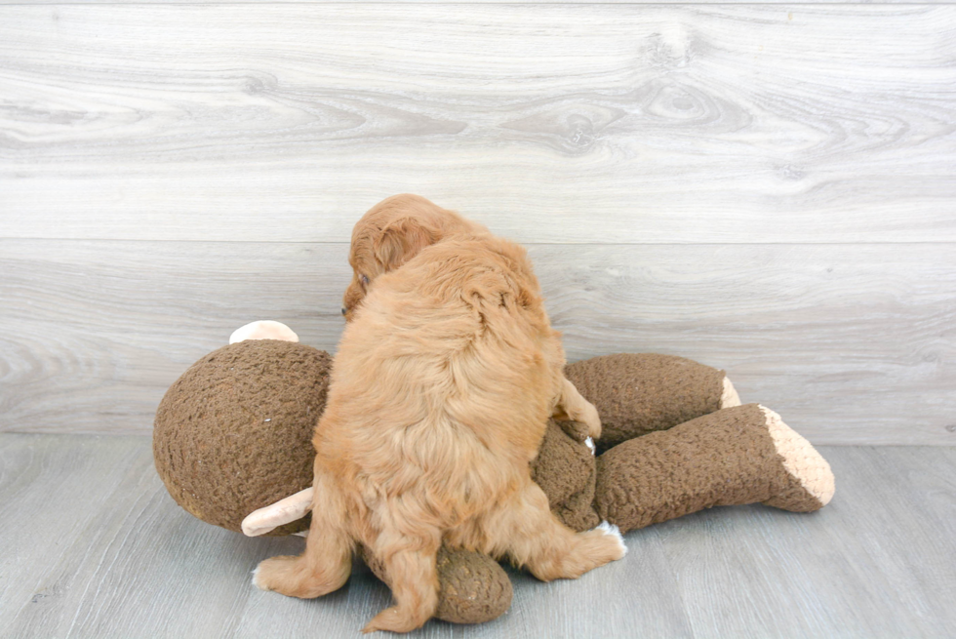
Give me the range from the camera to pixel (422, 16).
It's roughly 29.3 in from the lens.
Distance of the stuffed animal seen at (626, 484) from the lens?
Around 27.7 in.
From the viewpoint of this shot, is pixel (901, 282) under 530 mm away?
No.
